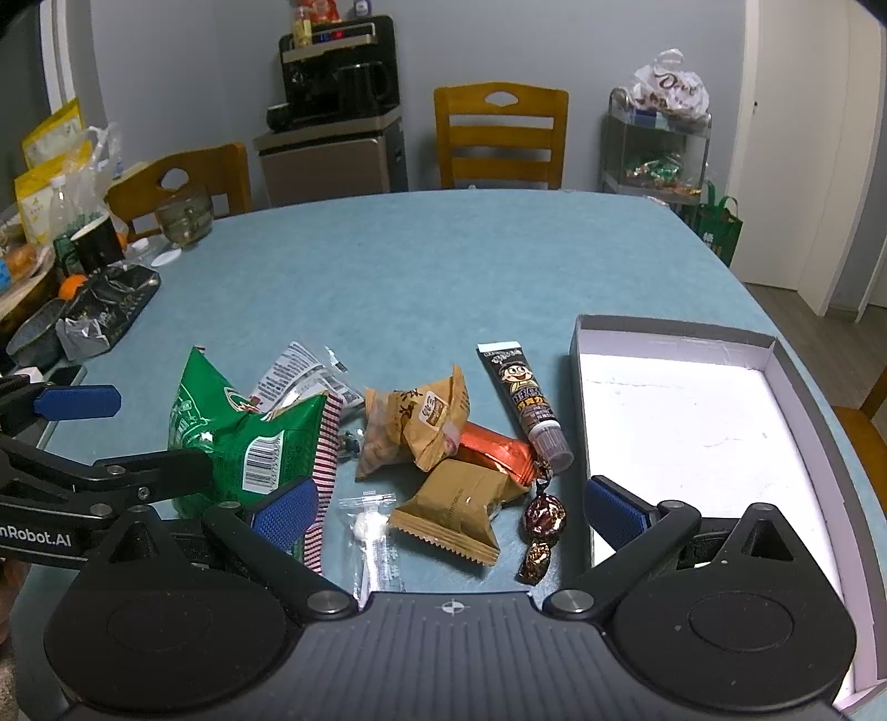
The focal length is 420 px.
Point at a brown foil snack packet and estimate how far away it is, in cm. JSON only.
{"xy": [448, 514], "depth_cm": 20.5}
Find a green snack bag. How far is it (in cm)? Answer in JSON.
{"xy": [256, 451], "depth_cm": 16.7}
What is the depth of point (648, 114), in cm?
102.3
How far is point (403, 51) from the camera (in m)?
1.123
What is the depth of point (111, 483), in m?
0.100
